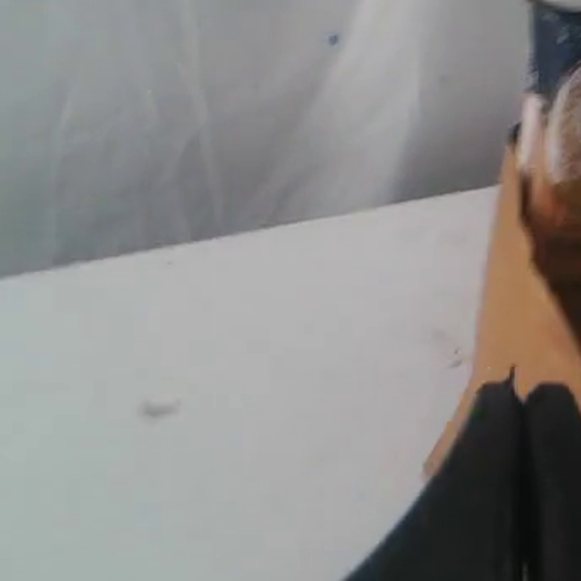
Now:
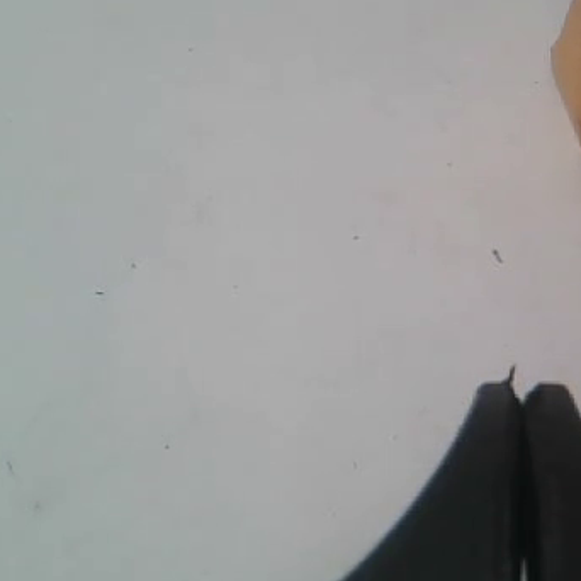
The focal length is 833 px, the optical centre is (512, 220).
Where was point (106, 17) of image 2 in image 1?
[85, 471]
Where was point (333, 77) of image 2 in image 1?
[270, 507]
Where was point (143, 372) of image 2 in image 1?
out of view
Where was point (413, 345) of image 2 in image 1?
out of view
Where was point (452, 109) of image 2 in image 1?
[362, 526]
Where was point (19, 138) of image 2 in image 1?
out of view
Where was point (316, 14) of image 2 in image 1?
[251, 443]
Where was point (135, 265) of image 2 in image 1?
out of view
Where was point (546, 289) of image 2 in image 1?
out of view
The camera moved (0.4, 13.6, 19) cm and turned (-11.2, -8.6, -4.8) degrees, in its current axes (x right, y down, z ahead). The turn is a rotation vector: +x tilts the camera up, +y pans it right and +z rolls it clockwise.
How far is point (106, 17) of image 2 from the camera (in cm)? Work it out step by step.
Match in image 1: (85, 471)
Lens distortion: too large to triangulate
Depth by eye ≈ 43.8 cm
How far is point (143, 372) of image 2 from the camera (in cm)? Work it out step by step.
Match in image 1: out of view, so can't triangulate
Depth by eye ≈ 28.1 cm
